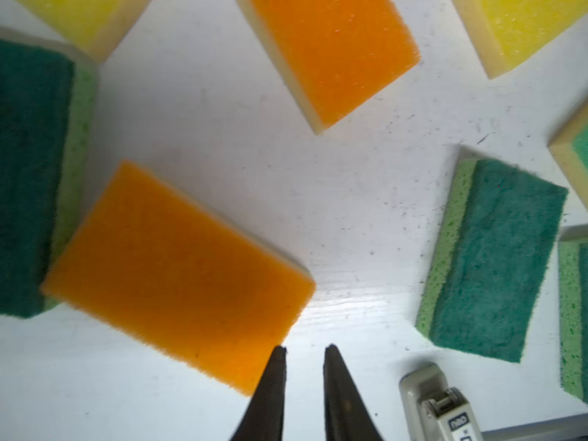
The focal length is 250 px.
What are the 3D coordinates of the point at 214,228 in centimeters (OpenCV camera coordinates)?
(-3.8, 0.3, 12.3)

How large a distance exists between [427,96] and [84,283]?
216 millimetres

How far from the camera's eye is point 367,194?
0.16 meters

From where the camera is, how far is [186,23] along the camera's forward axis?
0.454 ft

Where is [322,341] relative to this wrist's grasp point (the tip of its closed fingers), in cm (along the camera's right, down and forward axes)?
(1.6, 2.5, 6.8)

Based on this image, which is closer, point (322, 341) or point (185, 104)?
point (185, 104)

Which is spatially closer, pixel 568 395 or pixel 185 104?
pixel 185 104

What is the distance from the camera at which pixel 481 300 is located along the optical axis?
0.15 metres

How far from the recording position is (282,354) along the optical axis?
0.09 m

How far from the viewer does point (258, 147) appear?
0.15m

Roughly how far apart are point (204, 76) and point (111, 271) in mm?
106

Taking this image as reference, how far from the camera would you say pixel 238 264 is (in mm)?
126

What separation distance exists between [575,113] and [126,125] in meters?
0.31

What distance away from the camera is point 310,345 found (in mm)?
162

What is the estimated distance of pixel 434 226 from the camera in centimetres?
16.7

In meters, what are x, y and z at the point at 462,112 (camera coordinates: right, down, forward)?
(0.115, -0.069, 0.163)

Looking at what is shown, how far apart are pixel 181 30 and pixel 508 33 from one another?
0.633 feet

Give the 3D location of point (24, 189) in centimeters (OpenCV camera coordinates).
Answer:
(-12.1, -1.3, 11.7)

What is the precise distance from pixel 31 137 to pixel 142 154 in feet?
0.14

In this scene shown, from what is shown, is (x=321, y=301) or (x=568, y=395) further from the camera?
(x=568, y=395)

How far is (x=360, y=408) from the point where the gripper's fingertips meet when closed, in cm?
3.3

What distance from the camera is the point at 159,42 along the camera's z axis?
137 millimetres

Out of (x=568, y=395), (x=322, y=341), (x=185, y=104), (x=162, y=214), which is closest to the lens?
(x=162, y=214)

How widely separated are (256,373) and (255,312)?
3.0 cm

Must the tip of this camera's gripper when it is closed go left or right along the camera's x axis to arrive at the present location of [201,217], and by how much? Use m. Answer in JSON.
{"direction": "left", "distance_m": 0.048}

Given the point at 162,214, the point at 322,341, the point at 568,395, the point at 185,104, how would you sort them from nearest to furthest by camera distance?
the point at 162,214, the point at 185,104, the point at 322,341, the point at 568,395

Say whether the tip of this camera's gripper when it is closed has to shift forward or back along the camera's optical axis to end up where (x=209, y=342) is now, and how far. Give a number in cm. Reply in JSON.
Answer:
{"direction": "forward", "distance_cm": 3.1}
